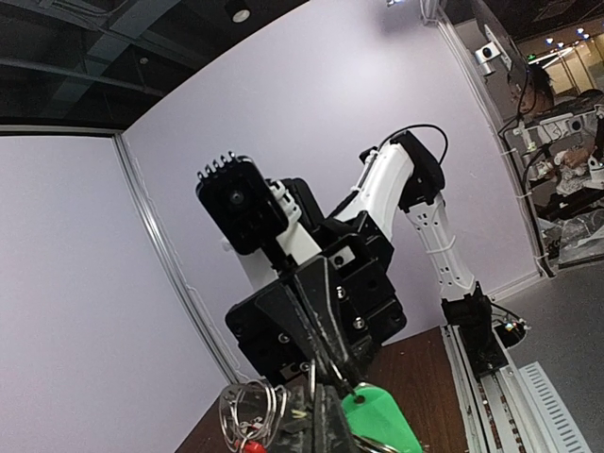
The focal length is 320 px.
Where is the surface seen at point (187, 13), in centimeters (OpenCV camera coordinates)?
(-111.3, -199.4, 222.9)

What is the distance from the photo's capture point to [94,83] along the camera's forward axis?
2.280 m

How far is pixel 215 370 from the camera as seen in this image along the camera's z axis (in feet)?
3.177

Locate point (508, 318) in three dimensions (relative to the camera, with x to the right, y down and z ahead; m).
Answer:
(0.440, 0.185, 0.600)

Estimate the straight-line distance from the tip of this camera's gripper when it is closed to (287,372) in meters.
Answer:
0.101

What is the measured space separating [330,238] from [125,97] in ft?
11.447

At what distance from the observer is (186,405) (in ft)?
2.568

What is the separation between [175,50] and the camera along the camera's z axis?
2.601 m

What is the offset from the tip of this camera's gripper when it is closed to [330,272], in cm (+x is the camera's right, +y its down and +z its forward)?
(0.9, -3.3, 7.4)

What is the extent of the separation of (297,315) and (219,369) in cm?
98.7

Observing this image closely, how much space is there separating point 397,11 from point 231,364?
1185mm

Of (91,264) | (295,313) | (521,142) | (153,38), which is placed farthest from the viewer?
(153,38)

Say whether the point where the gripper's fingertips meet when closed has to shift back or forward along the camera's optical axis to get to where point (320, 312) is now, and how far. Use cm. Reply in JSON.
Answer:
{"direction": "forward", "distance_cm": 4.5}

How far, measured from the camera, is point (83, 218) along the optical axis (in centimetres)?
72.1

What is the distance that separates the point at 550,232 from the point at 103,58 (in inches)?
125.80

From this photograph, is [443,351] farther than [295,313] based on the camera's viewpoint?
Yes

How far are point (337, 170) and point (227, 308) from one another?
54.0cm

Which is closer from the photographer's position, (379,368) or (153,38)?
(379,368)

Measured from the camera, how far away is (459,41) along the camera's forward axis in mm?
619

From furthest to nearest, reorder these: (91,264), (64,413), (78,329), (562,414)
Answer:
(91,264)
(78,329)
(64,413)
(562,414)

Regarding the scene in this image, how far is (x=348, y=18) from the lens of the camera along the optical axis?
691mm

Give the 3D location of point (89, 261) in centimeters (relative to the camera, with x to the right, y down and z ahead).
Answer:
(-58.4, 6.9, 69.5)

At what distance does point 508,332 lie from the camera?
56.0cm

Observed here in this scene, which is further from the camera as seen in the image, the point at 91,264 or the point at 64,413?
the point at 91,264

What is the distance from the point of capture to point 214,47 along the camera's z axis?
113.30 inches

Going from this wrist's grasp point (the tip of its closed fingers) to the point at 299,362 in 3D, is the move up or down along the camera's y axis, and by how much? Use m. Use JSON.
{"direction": "down", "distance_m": 0.024}

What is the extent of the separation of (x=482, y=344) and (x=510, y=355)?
0.063 metres
